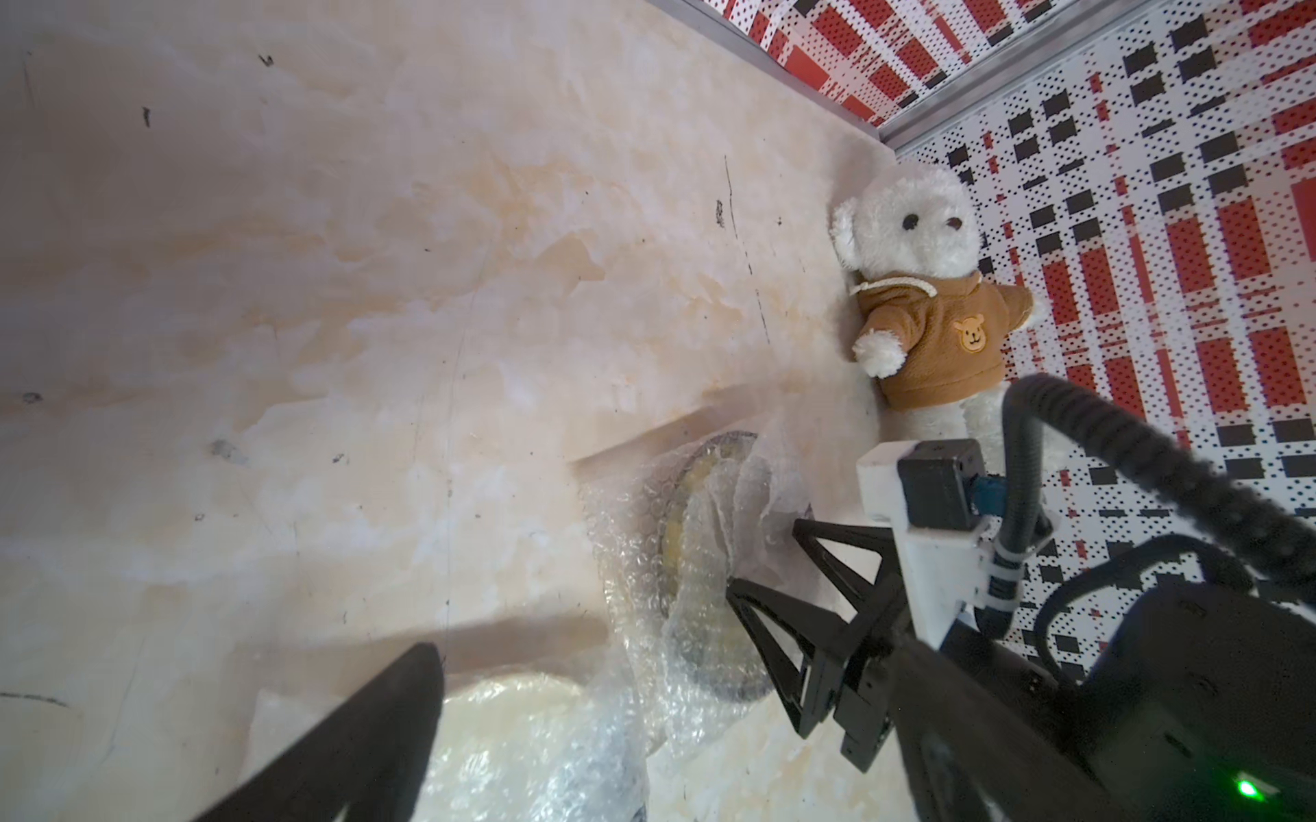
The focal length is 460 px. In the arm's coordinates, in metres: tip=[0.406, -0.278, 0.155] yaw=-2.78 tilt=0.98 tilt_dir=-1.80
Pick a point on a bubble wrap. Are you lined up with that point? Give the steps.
Bubble wrap: pixel (710, 503)
Going straight down, the gripper lands at: (460, 611)
Gap right in the image ≈ 0.149 m
Gap up in the image ≈ 0.052 m
Image right, in the arm's axes = (cos(yaw), sin(yaw)) = (cos(-2.78), sin(-2.78)) = (-0.935, -0.354)
Image up, in the arm's axes = (-sin(yaw), cos(yaw)) = (0.354, -0.935)
Move = gap right × image right + gap up × image up = 0.149 × (-0.935, -0.354) + 0.052 × (0.354, -0.935) = (-0.121, -0.101) m
New position = tip + move = (0.406, -0.278) + (-0.121, -0.101) = (0.285, -0.379) m
Distance to move = √((-0.121)² + (-0.101)²) = 0.158 m
Lined up (within 0.02 m)? 0.158 ≥ 0.02, so no
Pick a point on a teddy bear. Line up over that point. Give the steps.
Teddy bear: pixel (939, 315)
Going straight down, the gripper lands at: (460, 611)
Gap right in the image ≈ 0.364 m
Gap up in the image ≈ 0.214 m
Image right, in the arm's axes = (cos(yaw), sin(yaw)) = (cos(-2.78), sin(-2.78)) = (-0.935, -0.354)
Image up, in the arm's axes = (-sin(yaw), cos(yaw)) = (0.354, -0.935)
Move = gap right × image right + gap up × image up = 0.364 × (-0.935, -0.354) + 0.214 × (0.354, -0.935) = (-0.265, -0.329) m
New position = tip + move = (0.406, -0.278) + (-0.265, -0.329) = (0.141, -0.607) m
Distance to move = √((-0.265)² + (-0.329)²) = 0.422 m
Lined up before moving (within 0.02 m)? 0.422 ≥ 0.02, so no
